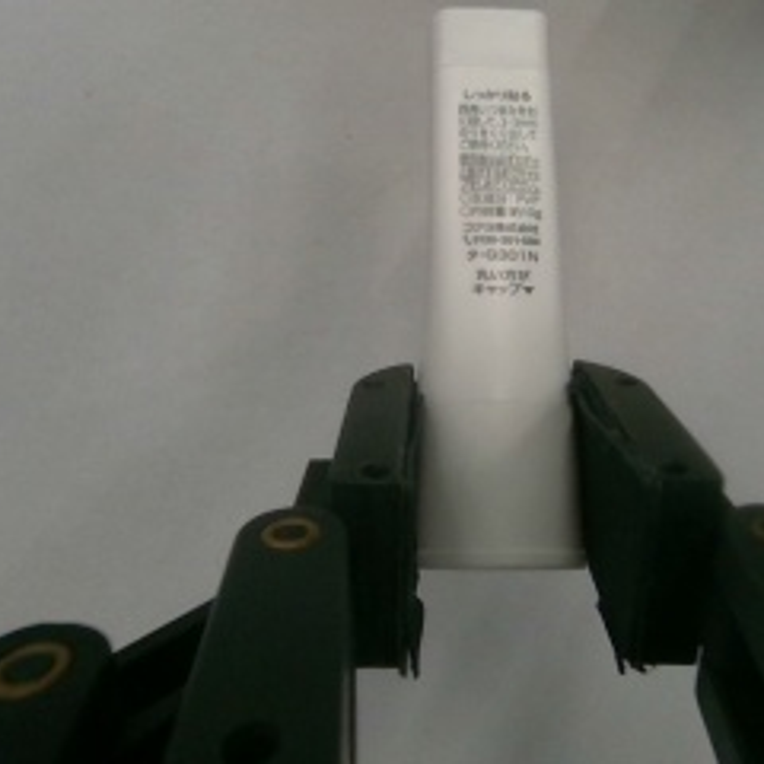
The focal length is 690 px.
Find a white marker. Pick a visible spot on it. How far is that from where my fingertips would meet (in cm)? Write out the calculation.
Where the fingertips would meet: pixel (479, 428), depth ≈ 11.4 cm
White marker: pixel (498, 456), depth ≈ 8.7 cm
Forward = object depth − fingertip depth = 8.7 − 11.4 = -2.7 cm
Right of the fingertips ≈ 0.0 cm
Down from the fingertips ≈ 0.2 cm
Straight-line distance = √(forward² + right² + down²) = √((-2.7)² + 0.0² + 0.2²) = 2.7 cm
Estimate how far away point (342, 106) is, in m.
0.165
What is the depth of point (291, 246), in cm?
15.4
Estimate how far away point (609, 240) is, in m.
0.163
